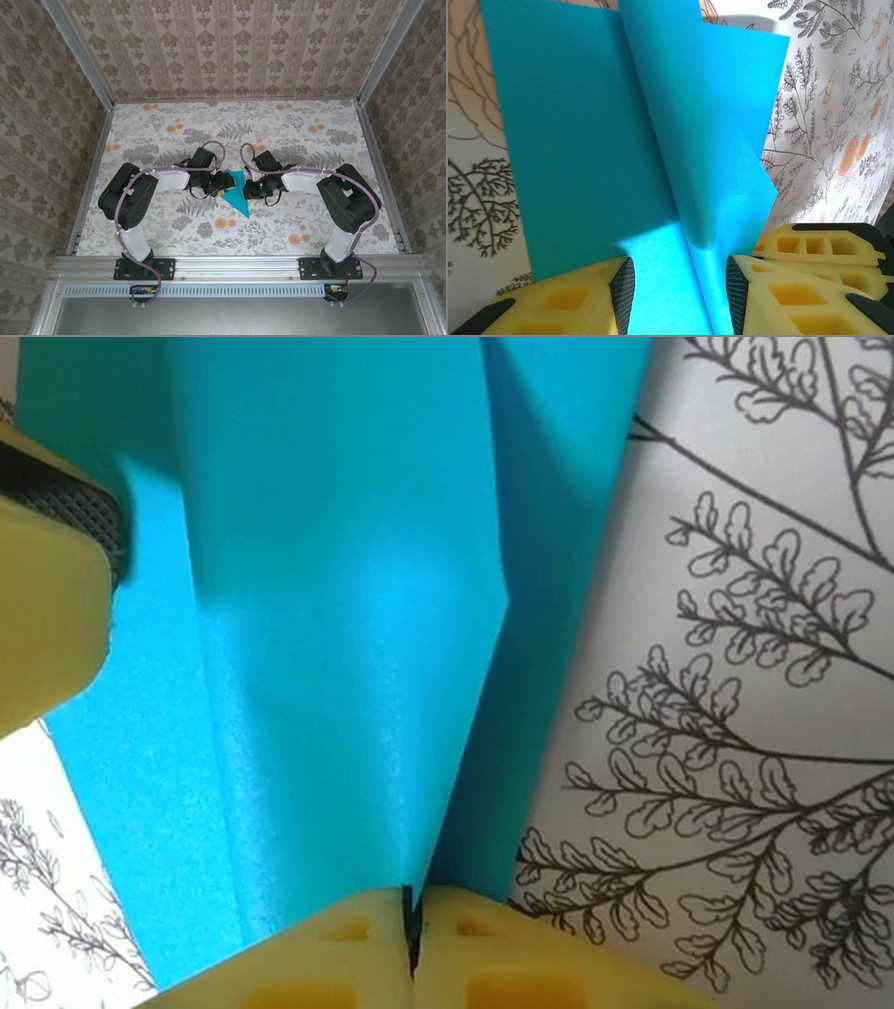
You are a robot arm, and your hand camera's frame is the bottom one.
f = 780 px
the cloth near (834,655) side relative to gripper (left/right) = right
